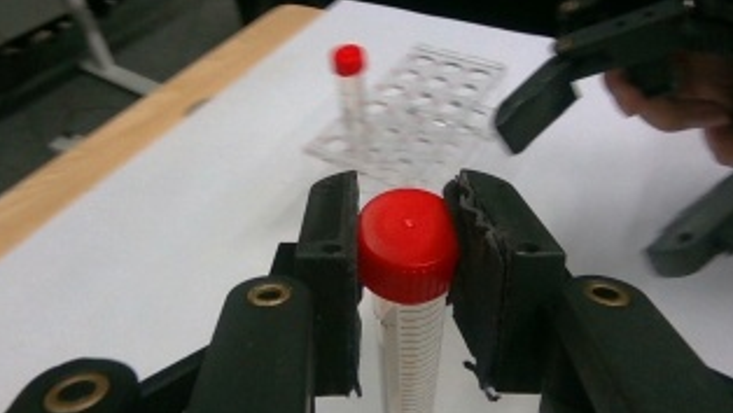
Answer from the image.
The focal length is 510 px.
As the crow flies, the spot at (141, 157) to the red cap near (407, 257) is 42.7 cm.
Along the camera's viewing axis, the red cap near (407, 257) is 8.9 cm out.
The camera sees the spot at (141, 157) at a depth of 45.6 cm.
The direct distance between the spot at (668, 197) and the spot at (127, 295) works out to 39.8 cm.
